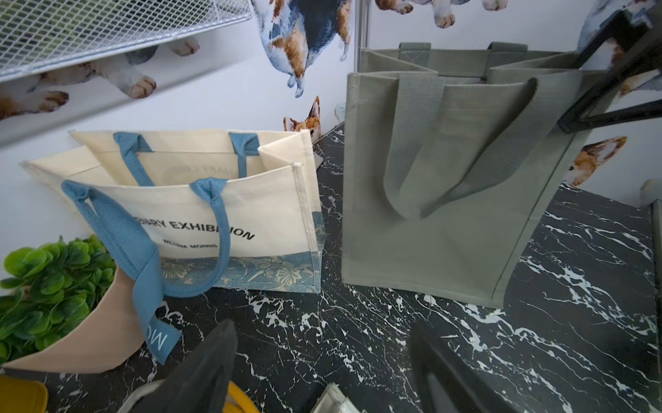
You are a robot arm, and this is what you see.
**Question:** Which has the lower depth value, the spot at <315, 125> or the spot at <160, 226>?
**Answer:** It's the spot at <160, 226>.

**Question:** What's the distance from my viewpoint to the spot at <588, 395>?
**Answer:** 11.1 inches or so.

**Question:** How far back from the lens is the spot at <67, 175>?
**Answer:** Close to 11.1 inches.

**Question:** Is the spot at <260, 135> nearer the camera than the spot at <332, 263>, or is it the reverse?
**Answer:** The nearer one is the spot at <260, 135>.

**Question:** How far is the spot at <160, 226> to the spot at <315, 125>?
**Answer:** Close to 20.9 inches.

**Question:** Range to the spot at <53, 103>?
**Answer:** Close to 12.0 inches.

**Question:** Tell me how far it is between the spot at <588, 395> and the spot at <332, 263>.
**Answer:** Around 14.1 inches, point to point.

